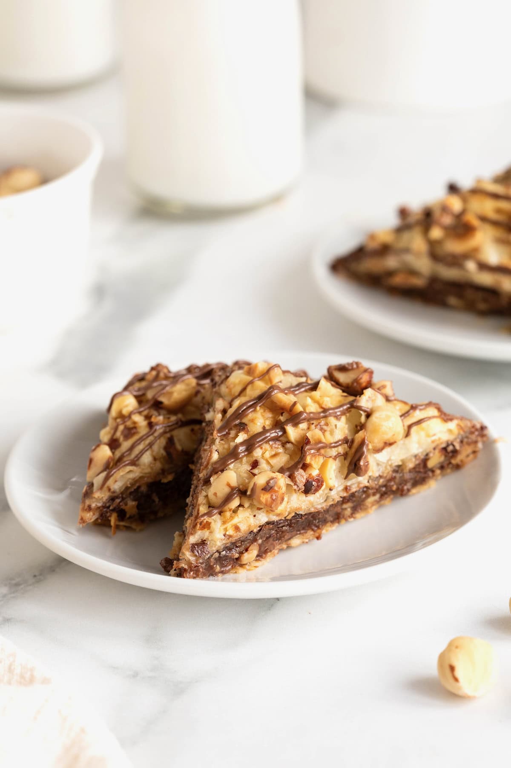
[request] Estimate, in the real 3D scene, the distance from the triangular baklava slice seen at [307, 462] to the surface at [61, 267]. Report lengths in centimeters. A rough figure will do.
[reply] 14 centimeters
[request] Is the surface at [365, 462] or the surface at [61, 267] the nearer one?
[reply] the surface at [365, 462]
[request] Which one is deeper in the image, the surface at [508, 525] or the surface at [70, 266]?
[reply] the surface at [70, 266]
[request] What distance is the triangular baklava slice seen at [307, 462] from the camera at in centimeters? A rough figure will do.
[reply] 34 centimeters
